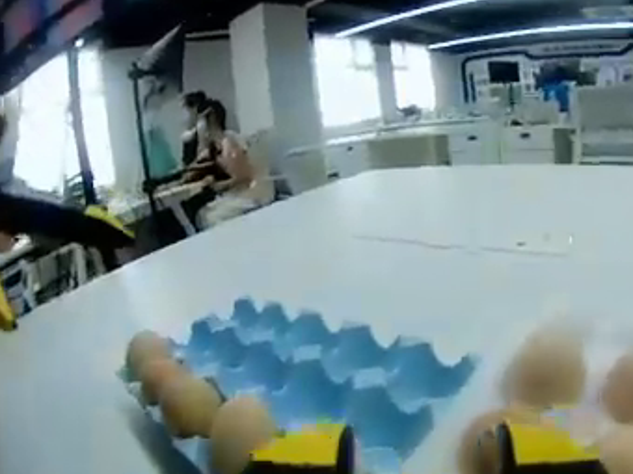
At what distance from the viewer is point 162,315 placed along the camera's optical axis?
0.444 metres

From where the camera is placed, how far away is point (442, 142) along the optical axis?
3.492 meters

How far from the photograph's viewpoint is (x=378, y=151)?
3.286 m

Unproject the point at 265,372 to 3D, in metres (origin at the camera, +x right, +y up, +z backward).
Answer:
(-0.037, -0.087, -0.245)

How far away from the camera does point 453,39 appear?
576.1 centimetres

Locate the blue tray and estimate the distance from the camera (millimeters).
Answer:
(313, 365), 221 millimeters

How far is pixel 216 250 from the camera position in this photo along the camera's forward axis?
68.2 centimetres

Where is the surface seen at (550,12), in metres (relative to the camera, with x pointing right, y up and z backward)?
(3.405, 3.681, -4.613)

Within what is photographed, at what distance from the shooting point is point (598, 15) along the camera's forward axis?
411.2 centimetres

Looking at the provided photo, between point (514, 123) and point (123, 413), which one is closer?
point (123, 413)

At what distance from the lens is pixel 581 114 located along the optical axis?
190.1 centimetres

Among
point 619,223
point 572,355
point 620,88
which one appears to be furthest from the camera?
point 620,88

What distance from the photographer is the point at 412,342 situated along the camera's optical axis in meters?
0.224

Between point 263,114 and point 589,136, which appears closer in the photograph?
point 589,136

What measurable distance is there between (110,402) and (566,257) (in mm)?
458

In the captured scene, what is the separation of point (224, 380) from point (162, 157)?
6.015ft

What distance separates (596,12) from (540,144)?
4.386 metres

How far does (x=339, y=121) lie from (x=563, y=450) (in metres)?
5.847
